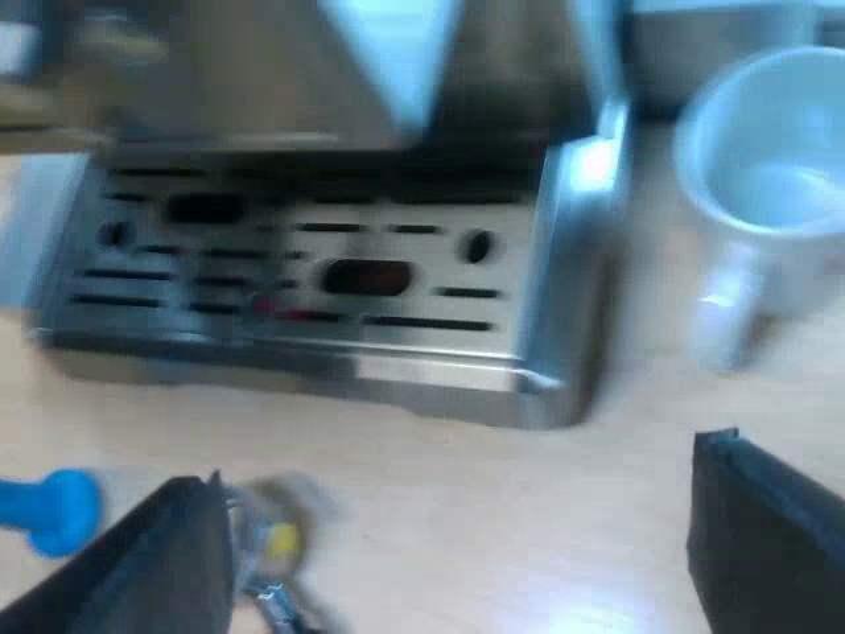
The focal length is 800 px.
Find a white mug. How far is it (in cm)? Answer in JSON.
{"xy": [761, 135], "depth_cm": 35.0}
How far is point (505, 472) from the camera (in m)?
0.398
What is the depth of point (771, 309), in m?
0.363
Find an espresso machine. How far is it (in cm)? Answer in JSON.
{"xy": [347, 198], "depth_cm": 41.6}
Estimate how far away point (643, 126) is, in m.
0.433
